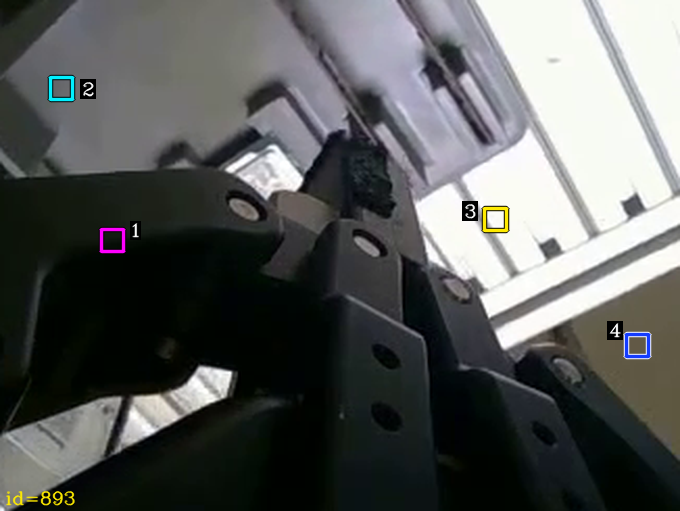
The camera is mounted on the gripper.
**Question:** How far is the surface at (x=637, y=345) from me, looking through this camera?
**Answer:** about 139.8 centimetres

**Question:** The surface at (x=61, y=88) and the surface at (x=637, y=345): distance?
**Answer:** about 126.0 centimetres

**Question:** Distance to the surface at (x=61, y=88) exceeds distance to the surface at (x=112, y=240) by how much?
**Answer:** about 22.5 centimetres

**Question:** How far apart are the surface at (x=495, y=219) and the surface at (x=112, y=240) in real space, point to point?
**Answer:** about 28.8 centimetres

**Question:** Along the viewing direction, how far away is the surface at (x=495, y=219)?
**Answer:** about 36.3 centimetres

